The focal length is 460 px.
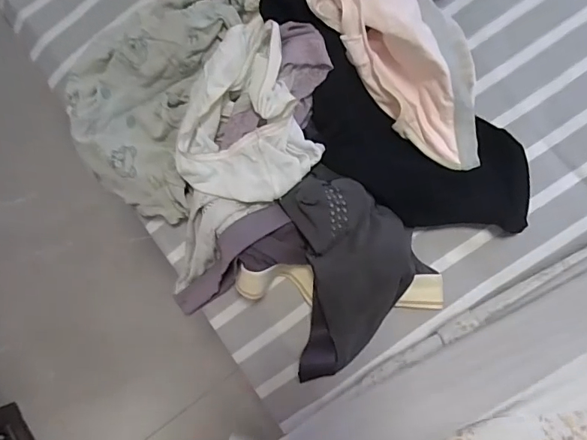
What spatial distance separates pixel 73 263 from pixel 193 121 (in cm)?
76.4

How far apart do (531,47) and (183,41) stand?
1.189 feet

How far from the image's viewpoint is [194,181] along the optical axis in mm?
437

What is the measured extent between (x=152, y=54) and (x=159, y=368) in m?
0.78

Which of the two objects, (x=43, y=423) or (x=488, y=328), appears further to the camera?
(x=43, y=423)

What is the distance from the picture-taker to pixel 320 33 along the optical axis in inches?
17.17

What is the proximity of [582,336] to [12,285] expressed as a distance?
110.7cm

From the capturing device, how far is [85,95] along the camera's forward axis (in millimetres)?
487

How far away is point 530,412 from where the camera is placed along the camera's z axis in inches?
14.91

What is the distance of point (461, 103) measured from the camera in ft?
1.43

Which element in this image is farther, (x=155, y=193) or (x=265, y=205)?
(x=155, y=193)

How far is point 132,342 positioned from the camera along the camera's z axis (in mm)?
1038

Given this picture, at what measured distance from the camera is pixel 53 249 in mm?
1060

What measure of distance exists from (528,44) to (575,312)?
282 millimetres

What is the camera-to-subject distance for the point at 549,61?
48.8cm

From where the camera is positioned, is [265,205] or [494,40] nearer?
[265,205]

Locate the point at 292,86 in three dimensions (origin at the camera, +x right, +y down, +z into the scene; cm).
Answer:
(-0.1, -13.1, 45.0)

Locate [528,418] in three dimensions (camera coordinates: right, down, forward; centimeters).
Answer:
(19.4, 16.3, 37.8)

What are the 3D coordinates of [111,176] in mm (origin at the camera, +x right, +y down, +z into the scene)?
(-197, -47, 496)

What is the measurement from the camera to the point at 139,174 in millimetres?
483

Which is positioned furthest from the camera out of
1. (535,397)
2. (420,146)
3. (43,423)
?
(43,423)

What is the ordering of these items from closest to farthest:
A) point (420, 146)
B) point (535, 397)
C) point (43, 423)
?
point (535, 397) < point (420, 146) < point (43, 423)

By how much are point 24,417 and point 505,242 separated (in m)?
1.05
